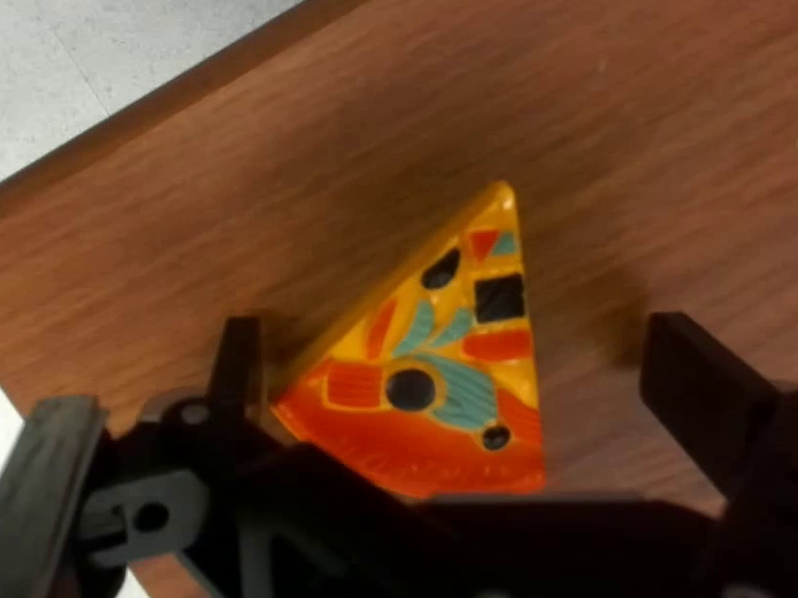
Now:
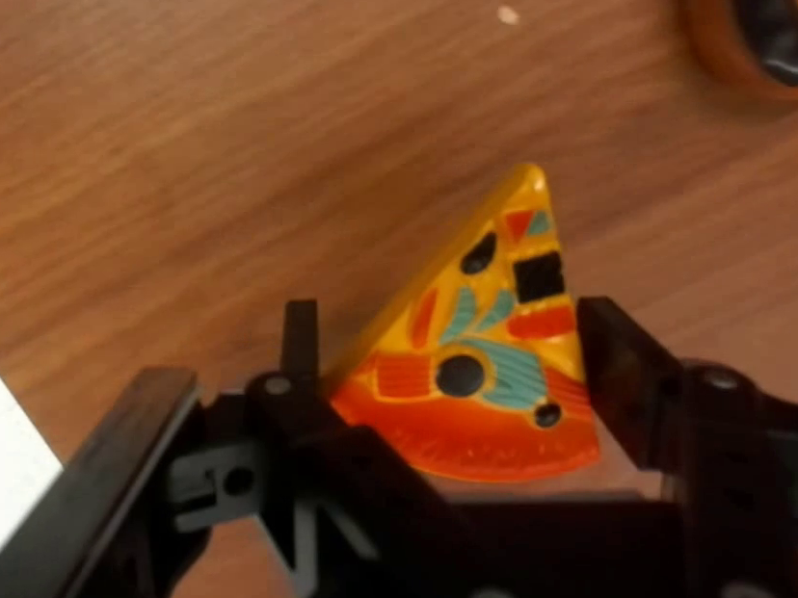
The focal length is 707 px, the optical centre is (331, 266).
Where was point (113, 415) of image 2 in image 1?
on the gripper
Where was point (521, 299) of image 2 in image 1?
moved
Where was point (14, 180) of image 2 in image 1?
[173, 351]
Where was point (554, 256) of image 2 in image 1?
moved
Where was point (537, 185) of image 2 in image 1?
moved
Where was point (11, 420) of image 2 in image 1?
hidden
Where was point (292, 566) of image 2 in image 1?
on the gripper
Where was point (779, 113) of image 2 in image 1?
out of view
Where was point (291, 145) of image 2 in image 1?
hidden
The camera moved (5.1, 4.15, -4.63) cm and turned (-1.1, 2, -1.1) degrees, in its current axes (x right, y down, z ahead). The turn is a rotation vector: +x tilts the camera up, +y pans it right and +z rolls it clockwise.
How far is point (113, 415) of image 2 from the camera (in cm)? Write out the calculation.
Match in image 1: it moves with the camera, so can't triangulate
Depth by eye ≈ 11.3 cm
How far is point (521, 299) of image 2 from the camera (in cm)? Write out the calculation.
Match in image 1: it moved, so can't triangulate
Depth by eye ≈ 14.6 cm
